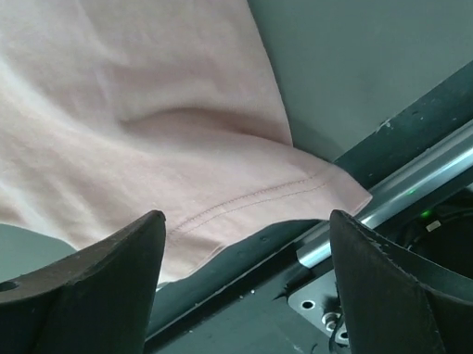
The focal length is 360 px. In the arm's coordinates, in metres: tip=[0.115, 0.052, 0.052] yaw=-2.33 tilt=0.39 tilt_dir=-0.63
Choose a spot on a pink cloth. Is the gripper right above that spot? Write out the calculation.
Pink cloth: at (119, 93)
Where the gripper would land: (252, 166)
Gap right in the picture ≈ -0.063 m
Gap up in the picture ≈ 0.038 m
Picture right, in the arm's axes = (cos(yaw), sin(yaw)) = (cos(-2.33), sin(-2.33)) = (-0.688, -0.725)
Picture up, in the arm's axes = (-sin(yaw), cos(yaw)) = (0.725, -0.688)
Move = gap right × picture right + gap up × picture up = -0.063 × (-0.688, -0.725) + 0.038 × (0.725, -0.688) = (0.071, 0.020) m
Goal = tip + move = (0.115, 0.052) + (0.071, 0.020) = (0.186, 0.072) m
Length of the move = √(0.071² + 0.020²) = 0.074 m
Lined up (within 0.02 m)? 0.074 ≥ 0.02, so no
